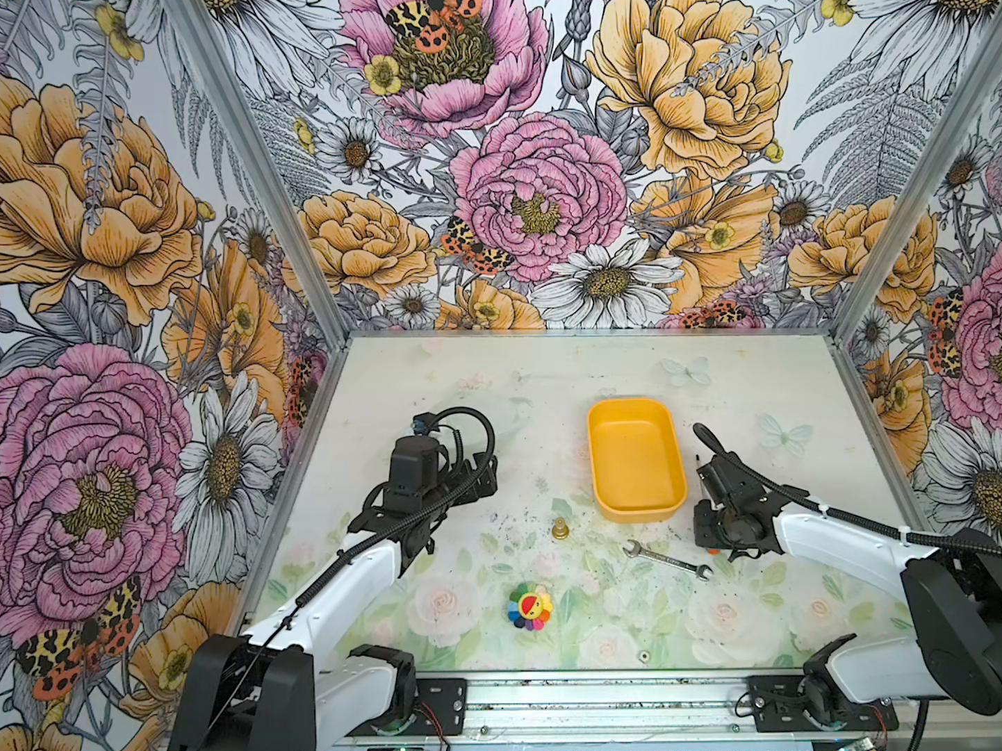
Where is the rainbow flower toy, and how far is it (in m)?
(531, 604), 0.833 m
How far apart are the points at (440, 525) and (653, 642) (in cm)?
37.3
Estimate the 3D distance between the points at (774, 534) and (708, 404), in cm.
49.2
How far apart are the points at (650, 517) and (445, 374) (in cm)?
53.7
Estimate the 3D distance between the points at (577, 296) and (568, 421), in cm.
30.0
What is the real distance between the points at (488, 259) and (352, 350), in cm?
38.8
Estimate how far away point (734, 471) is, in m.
0.67
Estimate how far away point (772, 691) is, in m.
0.76
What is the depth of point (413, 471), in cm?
66.6
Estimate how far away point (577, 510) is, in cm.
95.8
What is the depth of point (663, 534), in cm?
92.7
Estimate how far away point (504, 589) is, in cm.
86.5
